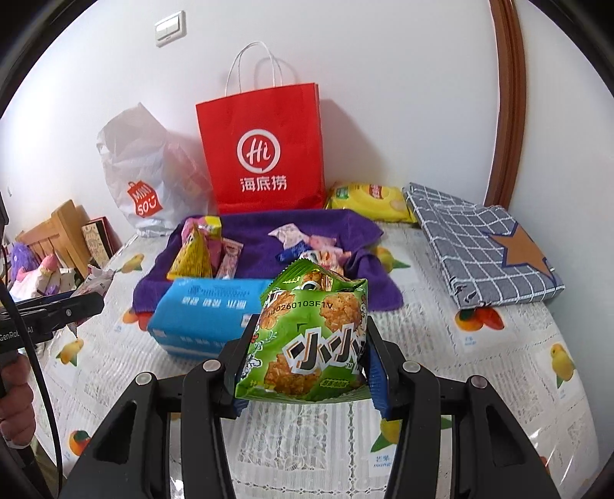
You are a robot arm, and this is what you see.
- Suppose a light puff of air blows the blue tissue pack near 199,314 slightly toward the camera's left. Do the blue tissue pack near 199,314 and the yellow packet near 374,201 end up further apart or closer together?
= further apart
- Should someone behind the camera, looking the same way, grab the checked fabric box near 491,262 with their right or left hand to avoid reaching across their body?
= right
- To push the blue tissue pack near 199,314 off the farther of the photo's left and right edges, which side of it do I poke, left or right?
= left
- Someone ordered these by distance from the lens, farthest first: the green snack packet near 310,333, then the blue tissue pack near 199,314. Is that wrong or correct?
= wrong
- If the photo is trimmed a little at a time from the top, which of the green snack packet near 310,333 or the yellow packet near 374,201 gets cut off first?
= the yellow packet
